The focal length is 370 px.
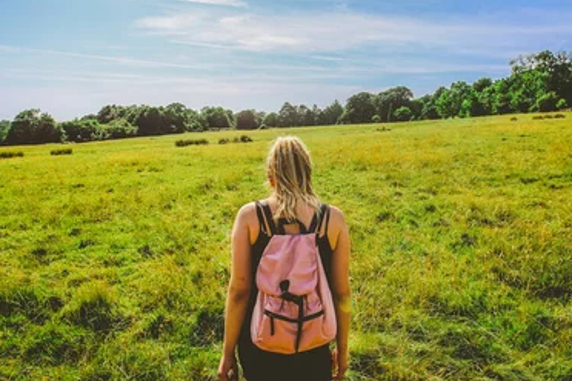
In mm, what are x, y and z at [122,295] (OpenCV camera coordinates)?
(-3070, 1929, 7239)

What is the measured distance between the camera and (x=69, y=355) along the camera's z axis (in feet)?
18.3

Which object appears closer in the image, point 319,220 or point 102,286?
point 319,220

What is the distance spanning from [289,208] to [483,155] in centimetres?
2078

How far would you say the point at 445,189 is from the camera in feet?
45.1

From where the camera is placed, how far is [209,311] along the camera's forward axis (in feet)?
21.2

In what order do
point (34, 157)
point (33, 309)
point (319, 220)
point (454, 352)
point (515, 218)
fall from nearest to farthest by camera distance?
point (319, 220) < point (454, 352) < point (33, 309) < point (515, 218) < point (34, 157)

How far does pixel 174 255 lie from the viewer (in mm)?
8972

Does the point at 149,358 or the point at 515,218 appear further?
the point at 515,218

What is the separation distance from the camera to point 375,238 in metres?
9.36

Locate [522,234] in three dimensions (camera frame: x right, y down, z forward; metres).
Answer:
(5.63, 1.00, 8.81)

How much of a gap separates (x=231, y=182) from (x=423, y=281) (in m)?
12.3

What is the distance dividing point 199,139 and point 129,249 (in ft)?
173

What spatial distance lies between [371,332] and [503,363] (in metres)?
1.73

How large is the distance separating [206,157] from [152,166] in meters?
5.36

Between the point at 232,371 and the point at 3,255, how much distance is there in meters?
8.90

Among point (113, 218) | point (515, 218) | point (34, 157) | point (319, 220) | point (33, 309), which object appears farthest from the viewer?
point (34, 157)

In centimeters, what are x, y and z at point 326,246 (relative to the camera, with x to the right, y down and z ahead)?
(32, 42, 294)

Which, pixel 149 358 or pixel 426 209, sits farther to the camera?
pixel 426 209

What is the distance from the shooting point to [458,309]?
6.16 metres

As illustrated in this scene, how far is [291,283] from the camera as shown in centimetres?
262

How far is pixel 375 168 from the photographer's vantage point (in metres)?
19.3

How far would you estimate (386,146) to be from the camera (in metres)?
27.5
